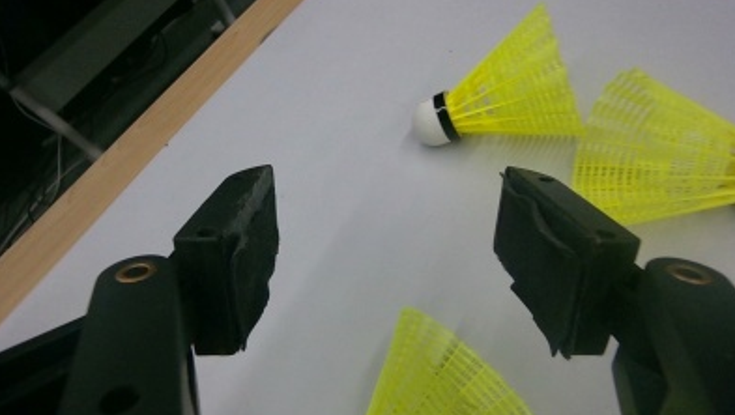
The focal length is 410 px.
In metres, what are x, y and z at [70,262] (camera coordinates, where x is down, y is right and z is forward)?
(0.038, -0.202, 0.269)

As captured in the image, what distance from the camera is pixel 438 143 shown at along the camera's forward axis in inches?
8.72

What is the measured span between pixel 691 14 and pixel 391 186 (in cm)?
19.3

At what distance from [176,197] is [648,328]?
0.892ft

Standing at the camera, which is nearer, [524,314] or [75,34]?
[524,314]

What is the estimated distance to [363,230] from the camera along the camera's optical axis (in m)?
0.214

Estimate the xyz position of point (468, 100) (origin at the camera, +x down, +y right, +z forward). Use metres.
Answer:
(-0.054, 0.051, 0.205)

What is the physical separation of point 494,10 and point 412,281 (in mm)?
205

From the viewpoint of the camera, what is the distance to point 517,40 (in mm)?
188

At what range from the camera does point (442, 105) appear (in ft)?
0.682

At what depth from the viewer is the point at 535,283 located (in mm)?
91

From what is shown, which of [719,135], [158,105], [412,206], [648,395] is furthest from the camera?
[158,105]

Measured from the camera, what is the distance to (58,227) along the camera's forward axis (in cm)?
31.6

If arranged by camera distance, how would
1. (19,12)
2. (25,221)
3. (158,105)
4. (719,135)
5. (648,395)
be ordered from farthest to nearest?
1. (25,221)
2. (19,12)
3. (158,105)
4. (719,135)
5. (648,395)

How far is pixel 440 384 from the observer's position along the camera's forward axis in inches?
6.27

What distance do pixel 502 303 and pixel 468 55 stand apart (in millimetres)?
167

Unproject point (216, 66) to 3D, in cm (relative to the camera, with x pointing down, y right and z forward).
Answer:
(-13.4, -14.4, 38.2)

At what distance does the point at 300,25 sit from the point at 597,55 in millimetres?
230

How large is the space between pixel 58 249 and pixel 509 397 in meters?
0.320

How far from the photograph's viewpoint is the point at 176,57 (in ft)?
5.743

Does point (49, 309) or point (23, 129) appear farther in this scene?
point (23, 129)

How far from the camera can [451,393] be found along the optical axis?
0.515 feet

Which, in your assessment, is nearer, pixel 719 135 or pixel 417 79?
pixel 719 135
